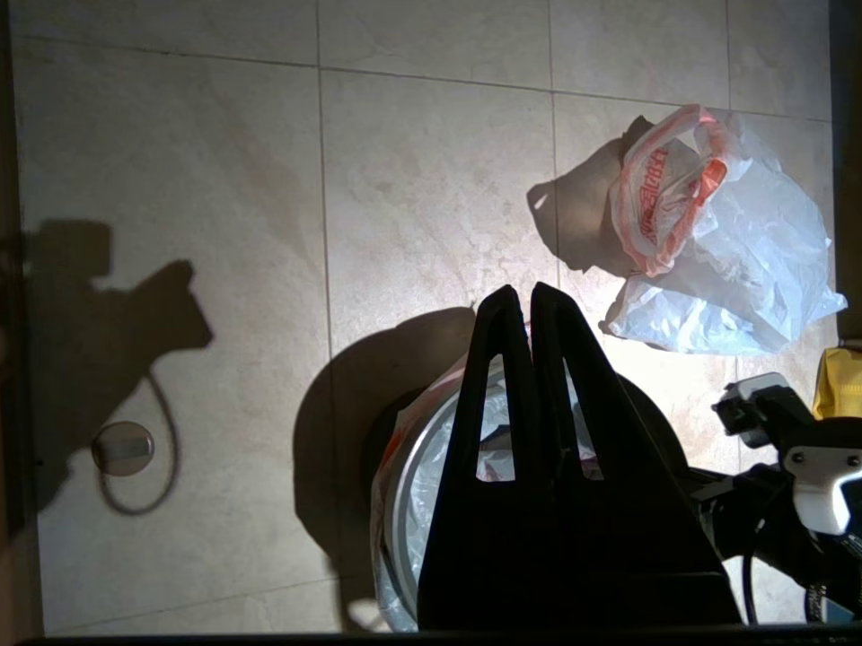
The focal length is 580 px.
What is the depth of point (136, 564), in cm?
64.4
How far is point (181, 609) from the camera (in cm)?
65.7
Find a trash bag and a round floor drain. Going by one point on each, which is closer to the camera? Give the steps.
Trash bag: at (726, 240), depth ≈ 54.4 cm
Round floor drain: at (124, 442), depth ≈ 64.2 cm
Depths: 54.4 < 64.2
Answer: trash bag
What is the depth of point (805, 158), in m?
0.939
